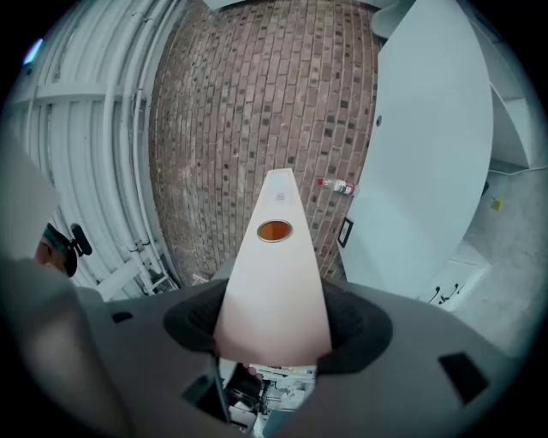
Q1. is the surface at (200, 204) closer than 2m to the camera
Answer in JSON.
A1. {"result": true}

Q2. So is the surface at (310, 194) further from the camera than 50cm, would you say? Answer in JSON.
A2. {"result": true}

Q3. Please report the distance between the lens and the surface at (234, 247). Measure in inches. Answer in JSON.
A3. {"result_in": 42.4}

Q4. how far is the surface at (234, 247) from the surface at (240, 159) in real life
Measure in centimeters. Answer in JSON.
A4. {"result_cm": 71.5}

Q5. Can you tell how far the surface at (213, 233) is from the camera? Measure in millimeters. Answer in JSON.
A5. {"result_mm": 1069}

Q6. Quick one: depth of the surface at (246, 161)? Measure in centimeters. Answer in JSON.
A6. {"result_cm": 76.4}

